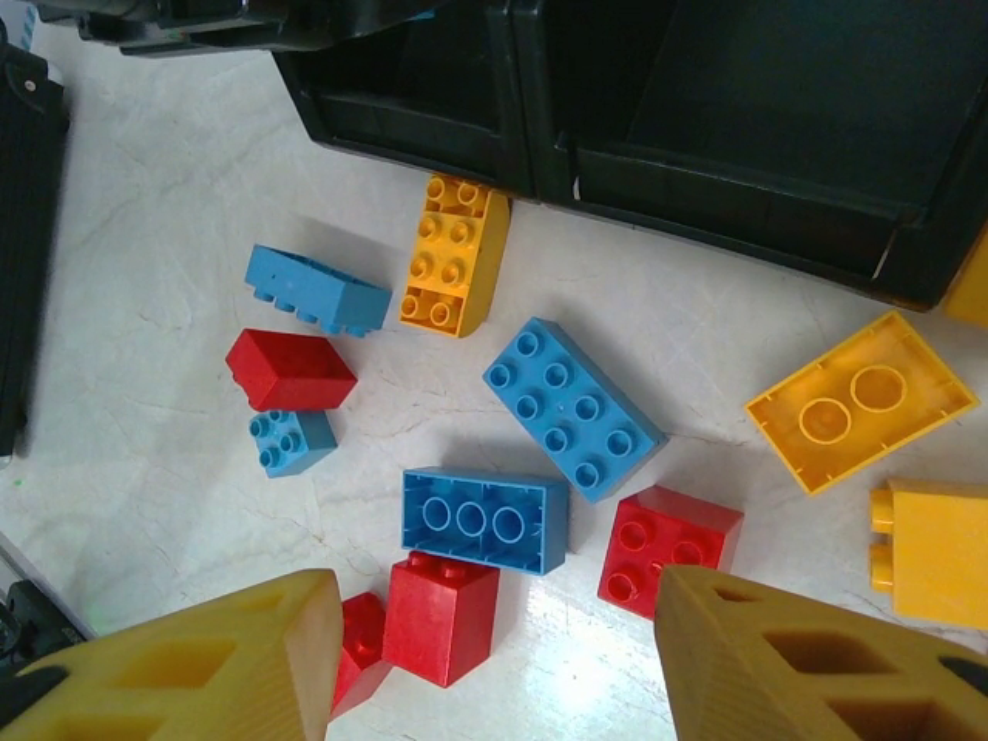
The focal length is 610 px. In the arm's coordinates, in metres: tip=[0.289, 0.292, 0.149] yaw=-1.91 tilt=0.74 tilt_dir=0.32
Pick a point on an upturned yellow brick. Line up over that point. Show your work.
Upturned yellow brick: at (860, 400)
Where the gripper would land: (660, 518)
Error right in the picture ≈ 0.054 m
Error up in the picture ≈ 0.033 m
Picture right, in the arm's axes = (cos(yaw), sin(yaw)) = (cos(-1.91), sin(-1.91)) = (-0.333, -0.943)
Picture up, in the arm's axes = (-sin(yaw), cos(yaw)) = (0.943, -0.333)
Move = error right × picture right + error up × picture up = 0.054 × (-0.333, -0.943) + 0.033 × (0.943, -0.333) = (0.013, -0.062) m
New position = tip + move = (0.289, 0.292) + (0.013, -0.062) = (0.302, 0.230) m
Distance to move = √(0.013² + (-0.062)²) = 0.063 m
Already lined up (within 0.02 m)? 0.063 ≥ 0.02, so no
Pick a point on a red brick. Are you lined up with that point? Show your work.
Red brick: at (669, 545)
Where the gripper would land: (660, 518)
Error right in the picture ≈ 0.003 m
Error up in the picture ≈ -0.008 m
Picture right, in the arm's axes = (cos(yaw), sin(yaw)) = (cos(-1.91), sin(-1.91)) = (-0.333, -0.943)
Picture up, in the arm's axes = (-sin(yaw), cos(yaw)) = (0.943, -0.333)
Move = error right × picture right + error up × picture up = 0.003 × (-0.333, -0.943) + (-0.008) × (0.943, -0.333) = (-0.009, 0.000) m
New position = tip + move = (0.289, 0.292) + (-0.009, 0.000) = (0.280, 0.292) m
Distance to move = √((-0.009)² + 0.000²) = 0.009 m
Lined up (within 0.02 m)? 0.009 < 0.02, so yes
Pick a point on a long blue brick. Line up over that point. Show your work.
Long blue brick: at (575, 408)
Where the gripper would land: (660, 518)
Error right in the picture ≈ -0.031 m
Error up in the picture ≈ 0.034 m
Picture right, in the arm's axes = (cos(yaw), sin(yaw)) = (cos(-1.91), sin(-1.91)) = (-0.333, -0.943)
Picture up, in the arm's axes = (-sin(yaw), cos(yaw)) = (0.943, -0.333)
Move = error right × picture right + error up × picture up = -0.031 × (-0.333, -0.943) + 0.034 × (0.943, -0.333) = (0.042, 0.018) m
New position = tip + move = (0.289, 0.292) + (0.042, 0.018) = (0.331, 0.310) m
Distance to move = √(0.042² + 0.018²) = 0.046 m
Already lined up (within 0.02 m)? 0.046 ≥ 0.02, so no
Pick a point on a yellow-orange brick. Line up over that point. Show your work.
Yellow-orange brick: at (456, 257)
Where the gripper would land: (660, 518)
Error right in the picture ≈ -0.080 m
Error up in the picture ≈ 0.096 m
Picture right, in the arm's axes = (cos(yaw), sin(yaw)) = (cos(-1.91), sin(-1.91)) = (-0.333, -0.943)
Picture up, in the arm's axes = (-sin(yaw), cos(yaw)) = (0.943, -0.333)
Move = error right × picture right + error up × picture up = -0.080 × (-0.333, -0.943) + 0.096 × (0.943, -0.333) = (0.117, 0.043) m
New position = tip + move = (0.289, 0.292) + (0.117, 0.043) = (0.406, 0.335) m
Distance to move = √(0.117² + 0.043²) = 0.125 m
Already lined up (within 0.02 m)? 0.125 ≥ 0.02, so no
